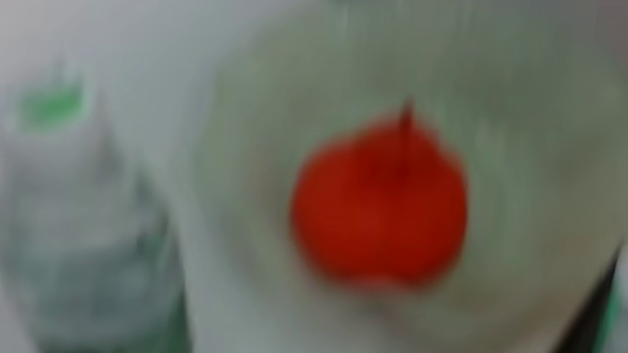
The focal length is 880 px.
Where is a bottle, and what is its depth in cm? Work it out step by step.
Location: (85, 238)
Endpoints: (1, 270), (164, 209)
Size in the image = √((164 − 1)² + (270 − 209)²) = 174 px
Real size ≈ 5.6 cm
Depth = focal length × real size / size in the image = 880 × 5.6 / 174 = 28.3 cm
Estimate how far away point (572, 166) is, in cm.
45.3
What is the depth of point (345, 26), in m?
0.473
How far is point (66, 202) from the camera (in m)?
0.271
